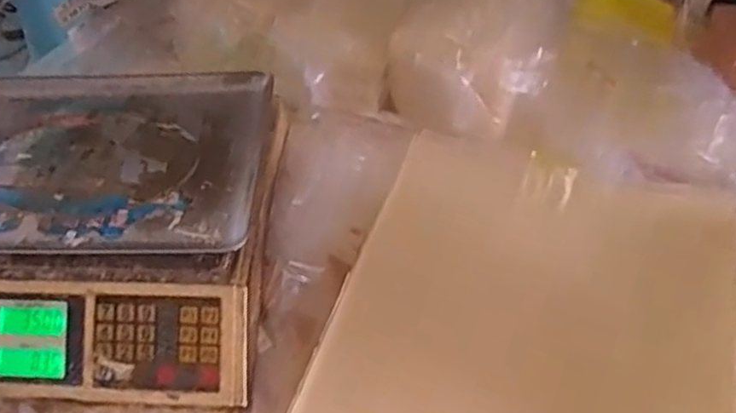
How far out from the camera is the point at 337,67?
2.302 ft

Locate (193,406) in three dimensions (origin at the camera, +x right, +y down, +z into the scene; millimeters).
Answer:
(-143, 163, 537)

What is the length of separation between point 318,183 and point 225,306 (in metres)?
0.20

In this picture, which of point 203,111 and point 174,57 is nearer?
point 203,111

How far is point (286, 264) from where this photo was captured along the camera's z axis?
0.62 m

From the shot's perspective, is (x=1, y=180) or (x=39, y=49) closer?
(x=1, y=180)

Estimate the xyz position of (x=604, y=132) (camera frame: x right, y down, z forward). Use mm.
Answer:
(259, -82, 737)

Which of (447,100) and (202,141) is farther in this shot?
(447,100)

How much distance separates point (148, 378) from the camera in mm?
534

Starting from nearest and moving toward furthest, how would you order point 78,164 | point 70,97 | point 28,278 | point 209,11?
point 28,278 → point 78,164 → point 70,97 → point 209,11

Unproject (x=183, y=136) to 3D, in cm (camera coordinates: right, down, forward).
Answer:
(-17.8, -6.7, 62.3)

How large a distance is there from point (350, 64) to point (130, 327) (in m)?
0.35

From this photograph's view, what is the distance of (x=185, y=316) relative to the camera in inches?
21.03

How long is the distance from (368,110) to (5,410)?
18.18 inches

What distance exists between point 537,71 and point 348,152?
0.22 meters

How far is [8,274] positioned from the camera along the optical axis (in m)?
0.55

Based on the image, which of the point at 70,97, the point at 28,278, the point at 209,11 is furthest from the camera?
the point at 209,11

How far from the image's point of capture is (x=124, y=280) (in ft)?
1.77

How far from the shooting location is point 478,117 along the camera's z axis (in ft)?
2.28

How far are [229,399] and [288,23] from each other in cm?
40.7

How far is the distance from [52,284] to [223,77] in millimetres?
265

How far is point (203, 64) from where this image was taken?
0.78 meters

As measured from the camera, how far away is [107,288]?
0.54 meters
